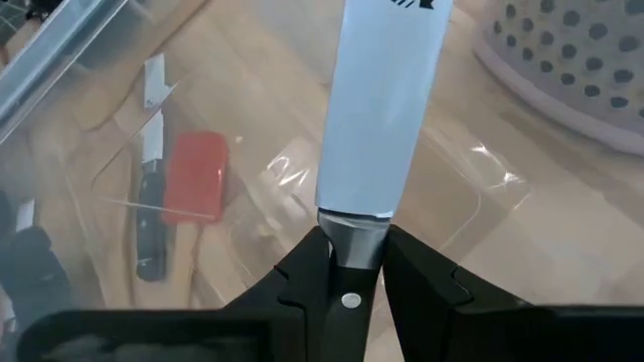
Depth of the steel knife at pixel (x=385, y=111) from the viewer?
A) 4.8cm
B) 2.7cm
C) 8.4cm
D) 1.5cm
Answer: C
Is the separation between point (x=128, y=279) and the camera under 43cm?
A) No
B) Yes
Answer: B
Estimate the distance from the camera to point (x=476, y=342).
A) 8.4cm
B) 5.0cm
C) 3.0cm
D) 14.1cm
Answer: B
Please report the distance between the lens and point (x=110, y=114).
A) 36.6cm
B) 21.5cm
Answer: A
Could you estimate how much farther point (x=16, y=279) is from the camera than point (x=246, y=277)?
A) 4.8cm
B) 9.1cm
C) 17.1cm
Answer: B
